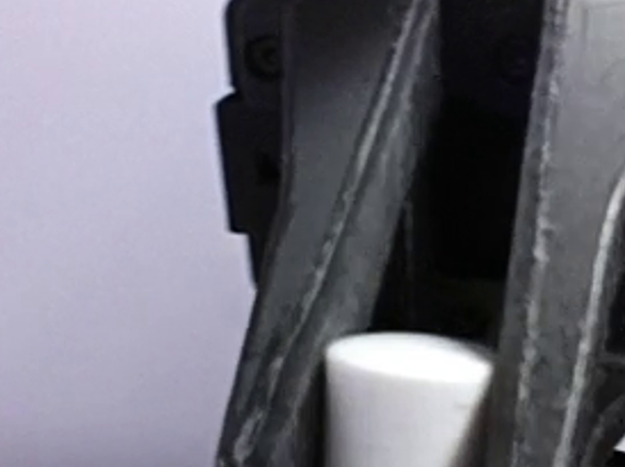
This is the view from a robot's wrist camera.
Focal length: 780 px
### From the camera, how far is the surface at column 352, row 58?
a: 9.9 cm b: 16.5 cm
a

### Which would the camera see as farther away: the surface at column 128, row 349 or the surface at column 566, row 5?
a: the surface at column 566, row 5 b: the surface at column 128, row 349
b

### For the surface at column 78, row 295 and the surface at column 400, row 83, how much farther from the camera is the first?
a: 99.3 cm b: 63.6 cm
b

